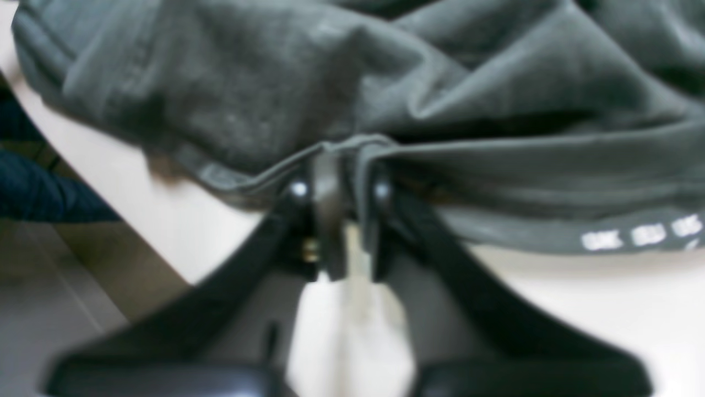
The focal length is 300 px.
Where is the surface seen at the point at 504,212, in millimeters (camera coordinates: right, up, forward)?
(56, -5, 112)

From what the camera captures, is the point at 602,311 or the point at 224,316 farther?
the point at 602,311

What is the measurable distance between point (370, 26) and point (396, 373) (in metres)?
0.145

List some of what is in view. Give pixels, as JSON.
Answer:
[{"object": "t-shirt", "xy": [385, 82]}]

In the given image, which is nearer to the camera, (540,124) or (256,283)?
(256,283)

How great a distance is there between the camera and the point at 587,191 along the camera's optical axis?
4.05 inches

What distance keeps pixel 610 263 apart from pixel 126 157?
0.792 feet

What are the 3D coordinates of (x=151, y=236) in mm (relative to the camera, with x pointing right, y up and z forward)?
(-115, -22, 171)

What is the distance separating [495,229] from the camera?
11.1 centimetres

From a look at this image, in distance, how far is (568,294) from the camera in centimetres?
11.8

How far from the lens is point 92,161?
18.2 centimetres

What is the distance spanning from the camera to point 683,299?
10.7cm

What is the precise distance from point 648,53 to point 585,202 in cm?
5.0

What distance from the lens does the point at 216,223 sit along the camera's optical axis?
0.521 feet

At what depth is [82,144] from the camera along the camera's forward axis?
18.3cm

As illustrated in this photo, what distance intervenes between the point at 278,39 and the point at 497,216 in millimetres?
104

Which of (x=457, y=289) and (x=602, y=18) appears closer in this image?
(x=457, y=289)

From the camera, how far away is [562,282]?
11.8cm
